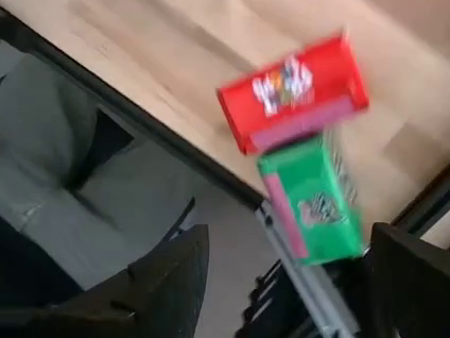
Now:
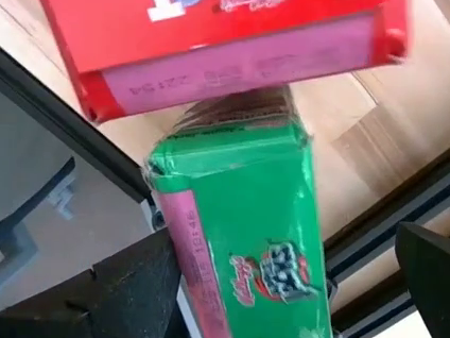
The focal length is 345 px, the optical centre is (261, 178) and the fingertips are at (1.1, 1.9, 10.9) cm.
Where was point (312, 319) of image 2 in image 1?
[346, 232]
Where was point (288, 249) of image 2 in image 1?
[323, 193]
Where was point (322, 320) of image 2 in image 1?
[353, 232]
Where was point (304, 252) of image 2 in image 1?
[332, 196]
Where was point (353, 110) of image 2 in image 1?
[388, 130]
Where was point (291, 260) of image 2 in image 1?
[327, 199]
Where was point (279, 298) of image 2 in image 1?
[325, 221]
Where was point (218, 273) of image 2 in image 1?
[294, 212]
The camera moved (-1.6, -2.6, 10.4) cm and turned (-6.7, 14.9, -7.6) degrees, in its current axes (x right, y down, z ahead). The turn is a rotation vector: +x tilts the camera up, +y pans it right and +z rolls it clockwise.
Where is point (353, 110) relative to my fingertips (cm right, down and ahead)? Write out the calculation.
In image 1: (388, 130)
Lens distortion: small
Corrected for the turn = (388, 130) rotated by (6.7, -14.9, 7.6) degrees = (302, 103)
Parallax in x = 302 - 353 = -51 px
Pixels from centre = 302 - 261 = 41 px
Depth = (focal length × move right - pixels from centre × move ahead) / parallax = (345 × (-1.6) - 41 × 10.4) / (-51) = (-552 - 426.4) / (-51) = -978.4 / (-51) = 19.2 cm
Right of the camera = (x - centre x) × depth / focal length = (353 - 261) × 19.2 / 345 = 5.1 cm
Down from the camera = (y - centre y) × depth / focal length = (110 - 178) × 19.2 / 345 = -3.8 cm
From the fingertips = (right, down, depth) - fingertips = (5.1, -3.8, 19.2) - (1.1, 1.9, 10.9) = (4.0, -5.7, 8.3) cm
Between the fingers? no
